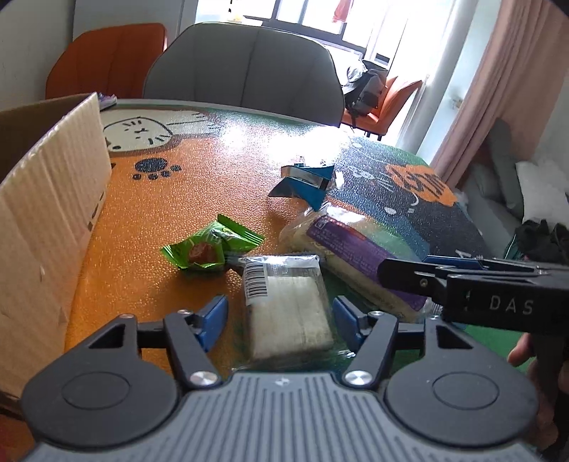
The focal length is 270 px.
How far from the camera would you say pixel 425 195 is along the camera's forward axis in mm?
357

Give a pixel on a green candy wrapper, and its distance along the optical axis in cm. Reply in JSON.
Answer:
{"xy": [210, 249], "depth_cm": 16.5}

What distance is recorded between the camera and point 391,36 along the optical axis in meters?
2.090

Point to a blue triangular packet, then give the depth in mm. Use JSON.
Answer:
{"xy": [308, 181], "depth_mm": 221}

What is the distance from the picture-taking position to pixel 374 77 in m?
1.467

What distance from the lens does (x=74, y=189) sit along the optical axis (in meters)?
0.126

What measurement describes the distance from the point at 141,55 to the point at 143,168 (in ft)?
2.095

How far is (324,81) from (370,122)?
4.251ft

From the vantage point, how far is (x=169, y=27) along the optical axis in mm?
604

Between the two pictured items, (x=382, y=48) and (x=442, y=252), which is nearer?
(x=442, y=252)

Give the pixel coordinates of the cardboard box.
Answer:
[46, 227]

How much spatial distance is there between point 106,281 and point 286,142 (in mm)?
294

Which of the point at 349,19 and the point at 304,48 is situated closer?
the point at 304,48

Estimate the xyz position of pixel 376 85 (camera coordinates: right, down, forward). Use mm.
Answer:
(647, -1054, 1511)

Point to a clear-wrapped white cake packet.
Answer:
(285, 306)

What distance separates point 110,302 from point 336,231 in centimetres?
16.8

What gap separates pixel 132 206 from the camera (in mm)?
207

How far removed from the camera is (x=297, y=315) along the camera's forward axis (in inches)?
5.78

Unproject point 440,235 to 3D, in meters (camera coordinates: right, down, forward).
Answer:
(0.200, -0.004, 0.290)

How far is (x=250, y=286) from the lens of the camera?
5.95 inches
